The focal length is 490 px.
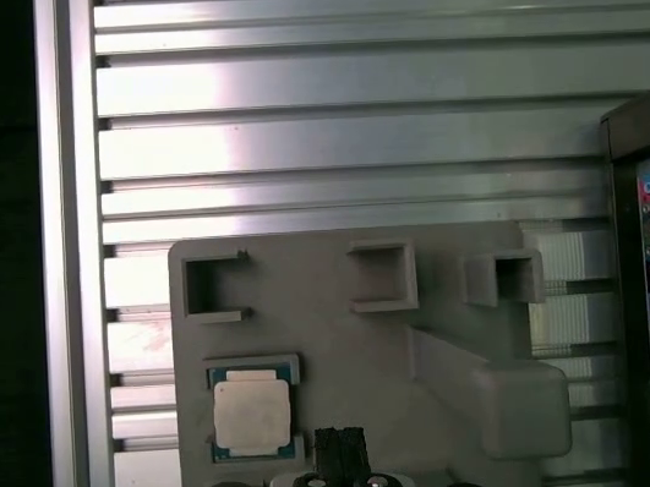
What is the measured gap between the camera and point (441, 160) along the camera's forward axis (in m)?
0.307

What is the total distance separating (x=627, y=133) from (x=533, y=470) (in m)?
0.207

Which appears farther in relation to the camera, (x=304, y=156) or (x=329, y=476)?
(x=304, y=156)

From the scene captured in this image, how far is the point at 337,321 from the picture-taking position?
0.960 feet

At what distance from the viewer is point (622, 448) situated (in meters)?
0.304

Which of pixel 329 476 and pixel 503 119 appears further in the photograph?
pixel 503 119

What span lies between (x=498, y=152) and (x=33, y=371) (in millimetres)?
1137

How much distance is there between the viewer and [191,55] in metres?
0.305

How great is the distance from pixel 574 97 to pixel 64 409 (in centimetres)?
37.5

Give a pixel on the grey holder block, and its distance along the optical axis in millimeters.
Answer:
[371, 362], 292 millimeters

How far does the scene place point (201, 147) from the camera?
0.301 metres

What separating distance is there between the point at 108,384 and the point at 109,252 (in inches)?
3.21

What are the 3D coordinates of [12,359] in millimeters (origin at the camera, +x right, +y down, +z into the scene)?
(-714, 264, 1068)

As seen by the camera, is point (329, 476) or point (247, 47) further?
point (247, 47)

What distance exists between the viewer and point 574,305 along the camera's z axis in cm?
30.8

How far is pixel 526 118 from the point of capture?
31.3cm

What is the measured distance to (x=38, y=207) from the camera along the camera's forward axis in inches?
43.12

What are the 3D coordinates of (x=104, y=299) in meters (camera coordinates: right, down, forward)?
(-0.137, 0.034, 0.294)
